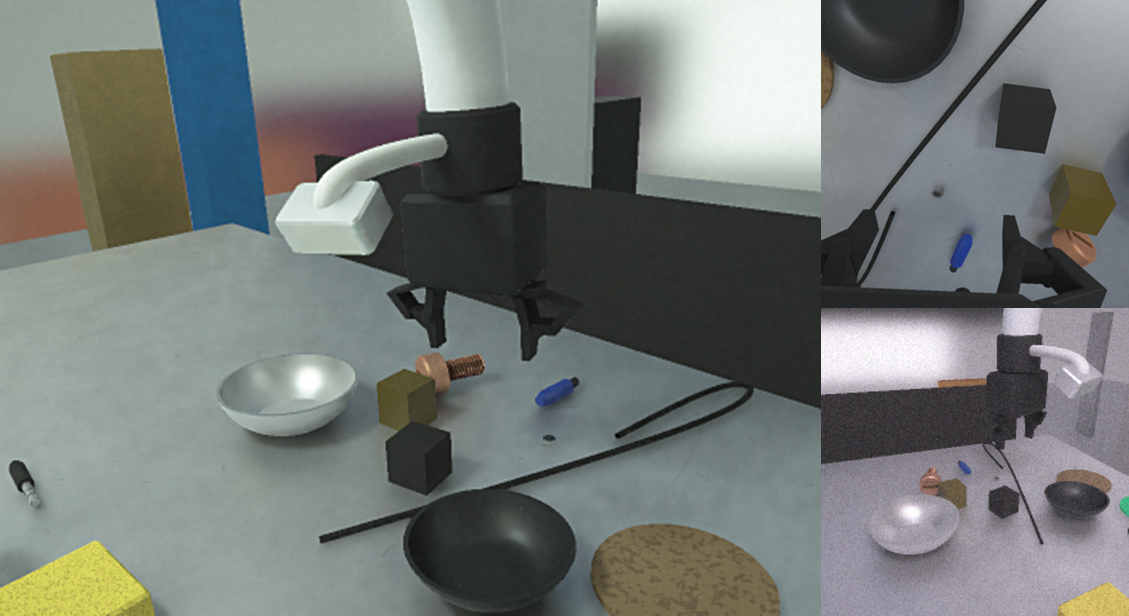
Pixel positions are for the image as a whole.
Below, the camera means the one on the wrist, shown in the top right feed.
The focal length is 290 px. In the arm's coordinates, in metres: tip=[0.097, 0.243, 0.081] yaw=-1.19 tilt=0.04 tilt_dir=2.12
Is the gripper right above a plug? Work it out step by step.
Plug: at (960, 252)
Spot straight below the gripper: (966, 129)
Gap right in the picture ≈ -0.006 m
Gap up in the picture ≈ -0.127 m
Picture right, in the arm's axes = (cos(yaw), sin(yaw)) = (cos(-1.19), sin(-1.19)) = (0.372, -0.928)
Picture up, in the arm's axes = (-sin(yaw), cos(yaw)) = (0.928, 0.372)
Move = gap right × picture right + gap up × picture up = -0.006 × (0.372, -0.928) + (-0.127) × (0.928, 0.372) = (-0.120, -0.042) m
Goal = tip + move = (0.097, 0.243) + (-0.120, -0.042) = (-0.023, 0.201) m
Length of the move = √((-0.120)² + (-0.042)²) = 0.127 m
Lined up (within 0.02 m)? 0.127 ≥ 0.02, so no
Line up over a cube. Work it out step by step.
Cube: at (1025, 118)
Spot straight below the gripper: (966, 129)
Gap right in the picture ≈ 0.043 m
Gap up in the picture ≈ 0.028 m
Picture right, in the arm's axes = (cos(yaw), sin(yaw)) = (cos(-1.19), sin(-1.19)) = (0.372, -0.928)
Picture up, in the arm's axes = (-sin(yaw), cos(yaw)) = (0.928, 0.372)
Move = gap right × picture right + gap up × picture up = 0.043 × (0.372, -0.928) + 0.028 × (0.928, 0.372) = (0.042, -0.029) m
Goal = tip + move = (0.097, 0.243) + (0.042, -0.029) = (0.139, 0.214) m
Length of the move = √(0.042² + (-0.029)²) = 0.051 m
Lined up before the move (within 0.02 m)? 0.051 ≥ 0.02, so no
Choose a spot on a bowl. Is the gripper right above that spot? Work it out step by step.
Bowl: at (882, 29)
Spot straight below the gripper: (966, 129)
Gap right in the picture ≈ -0.055 m
Gap up in the picture ≈ 0.073 m
Picture right, in the arm's axes = (cos(yaw), sin(yaw)) = (cos(-1.19), sin(-1.19)) = (0.372, -0.928)
Picture up, in the arm's axes = (-sin(yaw), cos(yaw)) = (0.928, 0.372)
Move = gap right × picture right + gap up × picture up = -0.055 × (0.372, -0.928) + 0.073 × (0.928, 0.372) = (0.047, 0.078) m
Goal = tip + move = (0.097, 0.243) + (0.047, 0.078) = (0.144, 0.321) m
Length of the move = √(0.047² + 0.078²) = 0.091 m
Lined up (within 0.02 m)? 0.091 ≥ 0.02, so no
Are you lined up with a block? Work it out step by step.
Block: at (1081, 200)
Spot straight below the gripper: (966, 129)
Gap right in the picture ≈ 0.088 m
Gap up in the picture ≈ -0.032 m
Picture right, in the arm's axes = (cos(yaw), sin(yaw)) = (cos(-1.19), sin(-1.19)) = (0.372, -0.928)
Picture up, in the arm's axes = (-sin(yaw), cos(yaw)) = (0.928, 0.372)
Move = gap right × picture right + gap up × picture up = 0.088 × (0.372, -0.928) + (-0.032) × (0.928, 0.372) = (0.003, -0.094) m
Goal = tip + move = (0.097, 0.243) + (0.003, -0.094) = (0.100, 0.149) m
Length of the move = √(0.003² + (-0.094)²) = 0.094 m
Lined up (within 0.02 m)? 0.094 ≥ 0.02, so no
